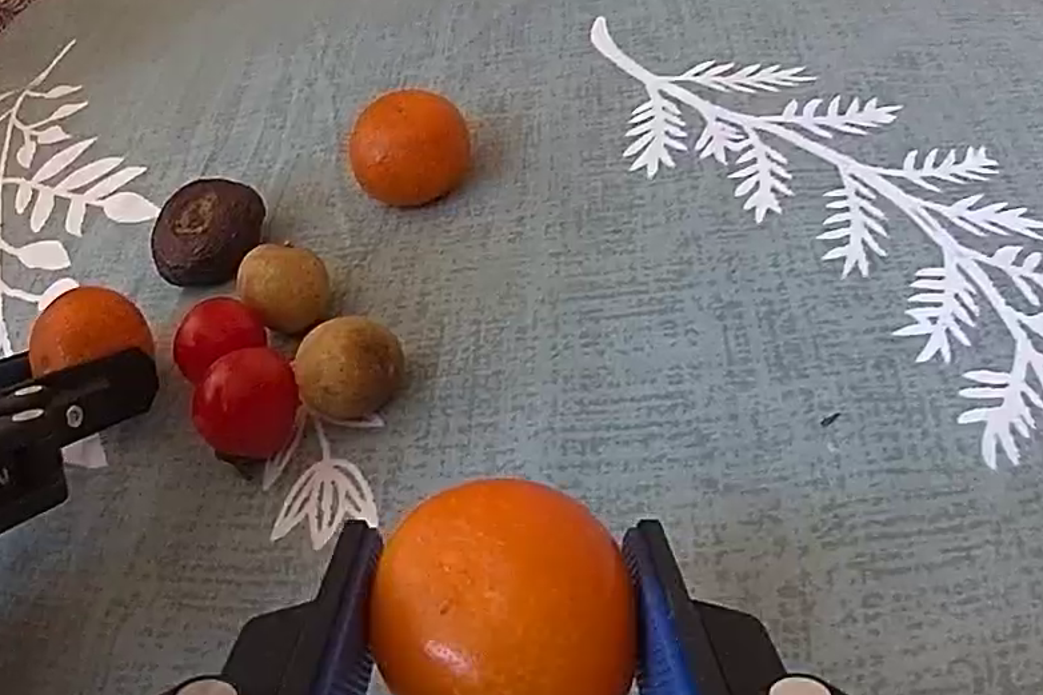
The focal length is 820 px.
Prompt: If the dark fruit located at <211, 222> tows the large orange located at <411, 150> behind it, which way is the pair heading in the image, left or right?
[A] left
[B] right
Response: A

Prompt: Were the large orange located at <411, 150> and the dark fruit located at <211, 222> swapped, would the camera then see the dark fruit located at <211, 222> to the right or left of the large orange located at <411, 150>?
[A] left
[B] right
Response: B

